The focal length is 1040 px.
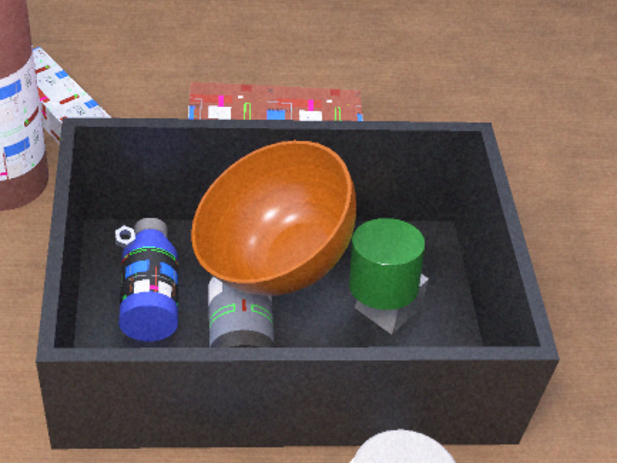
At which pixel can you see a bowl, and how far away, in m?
(277, 218), 0.905 m

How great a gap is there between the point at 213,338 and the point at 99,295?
131mm

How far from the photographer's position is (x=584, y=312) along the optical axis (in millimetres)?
961

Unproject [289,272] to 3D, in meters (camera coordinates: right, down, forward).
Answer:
(-0.014, 0.032, 0.792)

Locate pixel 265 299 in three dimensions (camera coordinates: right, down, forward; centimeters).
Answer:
(-3.6, 5.8, 87.2)

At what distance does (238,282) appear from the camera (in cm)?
80.5

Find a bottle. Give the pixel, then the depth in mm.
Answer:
[148, 284], 866 mm

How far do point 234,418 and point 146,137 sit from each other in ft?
0.87

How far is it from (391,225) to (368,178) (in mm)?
101

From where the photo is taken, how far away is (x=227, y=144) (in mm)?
920

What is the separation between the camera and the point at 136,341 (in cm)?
88.5

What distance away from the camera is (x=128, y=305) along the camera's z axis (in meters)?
0.85

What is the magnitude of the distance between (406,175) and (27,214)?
360mm

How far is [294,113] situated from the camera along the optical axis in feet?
3.33

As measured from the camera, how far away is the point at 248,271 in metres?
0.88

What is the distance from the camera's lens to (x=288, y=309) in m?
0.93
